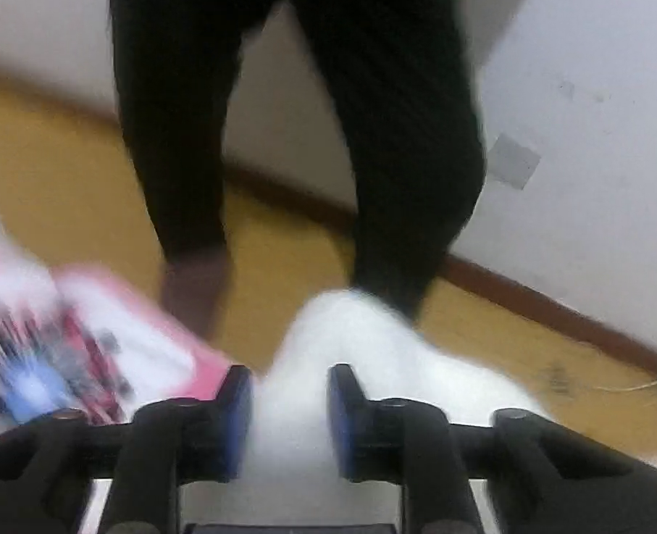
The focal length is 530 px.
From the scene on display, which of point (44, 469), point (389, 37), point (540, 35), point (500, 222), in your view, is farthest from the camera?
point (500, 222)

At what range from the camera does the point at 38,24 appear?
0.952 metres

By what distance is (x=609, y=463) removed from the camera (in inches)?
2.87

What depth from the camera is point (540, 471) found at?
0.231ft

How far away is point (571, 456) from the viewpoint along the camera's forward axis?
0.077 meters

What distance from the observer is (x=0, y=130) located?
1035mm

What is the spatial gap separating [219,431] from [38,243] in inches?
36.94

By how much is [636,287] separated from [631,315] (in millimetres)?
81

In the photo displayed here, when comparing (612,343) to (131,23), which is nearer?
(131,23)

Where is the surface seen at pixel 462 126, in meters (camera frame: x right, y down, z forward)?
(0.155, -0.159, 0.590)

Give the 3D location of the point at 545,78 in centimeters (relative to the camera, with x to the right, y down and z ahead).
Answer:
(33.6, -28.3, 74.2)

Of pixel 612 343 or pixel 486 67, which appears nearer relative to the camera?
pixel 486 67

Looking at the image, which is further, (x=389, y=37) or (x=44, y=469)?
(x=389, y=37)

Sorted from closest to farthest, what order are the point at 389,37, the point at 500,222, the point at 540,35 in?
1. the point at 389,37
2. the point at 540,35
3. the point at 500,222

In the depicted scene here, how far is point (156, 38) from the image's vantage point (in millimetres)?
518

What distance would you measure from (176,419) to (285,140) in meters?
0.905

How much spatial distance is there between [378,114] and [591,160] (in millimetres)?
456

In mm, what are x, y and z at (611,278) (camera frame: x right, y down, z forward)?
(558, 27, 957)

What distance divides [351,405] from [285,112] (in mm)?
866

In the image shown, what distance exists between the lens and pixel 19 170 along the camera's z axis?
97.4 cm

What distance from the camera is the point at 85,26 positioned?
92.6cm

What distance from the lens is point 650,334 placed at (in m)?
1.013

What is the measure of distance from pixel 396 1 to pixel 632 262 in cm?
71.9
